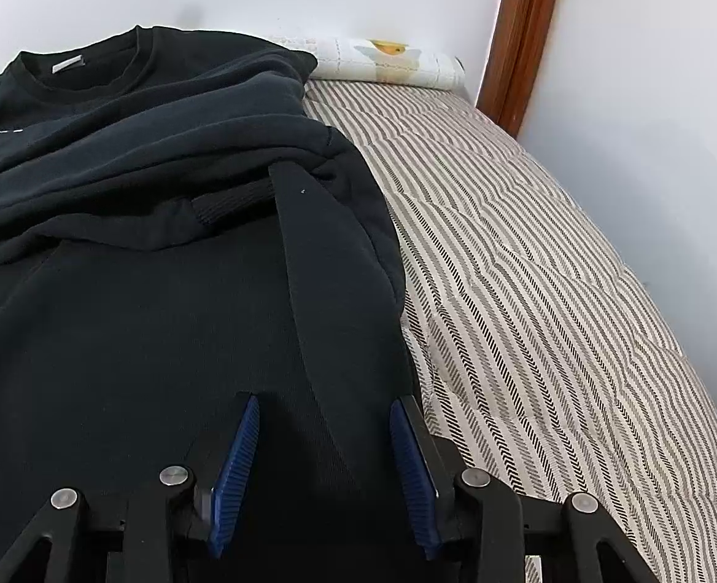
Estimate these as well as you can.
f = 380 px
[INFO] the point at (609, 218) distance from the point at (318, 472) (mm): 425
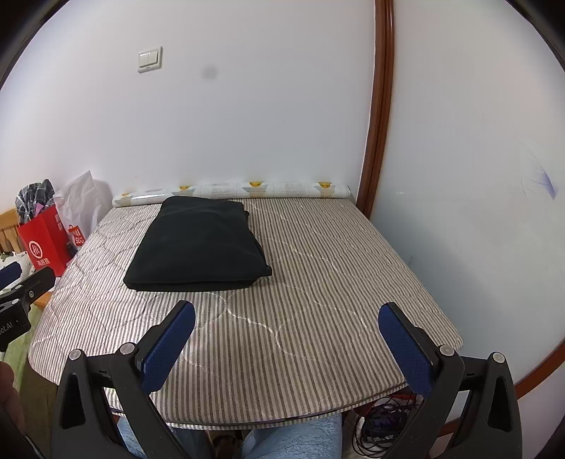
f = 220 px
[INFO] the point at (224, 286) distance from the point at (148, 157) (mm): 554
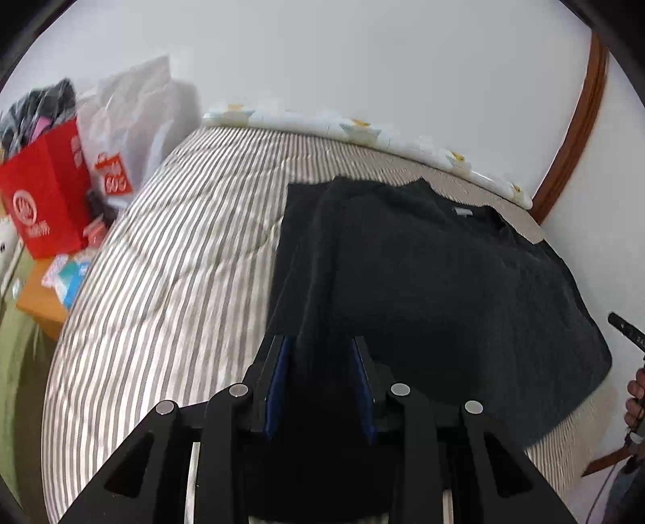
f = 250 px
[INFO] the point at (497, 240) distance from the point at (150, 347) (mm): 407
